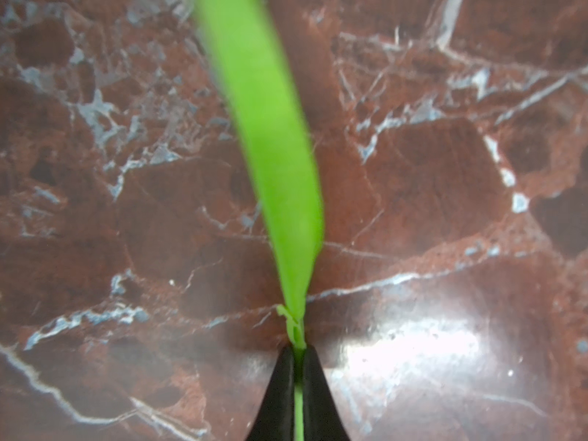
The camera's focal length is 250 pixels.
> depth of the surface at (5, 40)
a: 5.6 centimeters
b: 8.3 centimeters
b
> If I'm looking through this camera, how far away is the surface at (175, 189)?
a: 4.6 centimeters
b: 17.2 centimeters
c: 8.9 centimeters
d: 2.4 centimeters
c
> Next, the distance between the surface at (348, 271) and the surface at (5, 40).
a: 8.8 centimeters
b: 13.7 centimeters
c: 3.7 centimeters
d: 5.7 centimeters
b
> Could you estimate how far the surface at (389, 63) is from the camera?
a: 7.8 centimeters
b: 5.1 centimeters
a
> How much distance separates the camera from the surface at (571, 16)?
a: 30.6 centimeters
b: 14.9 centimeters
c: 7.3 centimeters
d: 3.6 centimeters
c
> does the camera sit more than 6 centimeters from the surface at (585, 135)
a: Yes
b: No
a
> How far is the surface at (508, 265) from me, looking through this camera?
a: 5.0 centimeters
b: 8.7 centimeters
b
